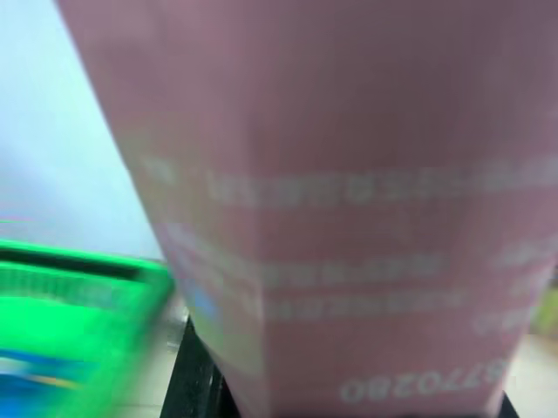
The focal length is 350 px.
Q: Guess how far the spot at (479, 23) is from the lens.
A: Roughly 87 mm.
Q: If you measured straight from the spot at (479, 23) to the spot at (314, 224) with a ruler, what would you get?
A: It comes to 70 mm.
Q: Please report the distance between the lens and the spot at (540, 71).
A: 93 mm or so.
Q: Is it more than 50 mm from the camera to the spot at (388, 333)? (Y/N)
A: Y
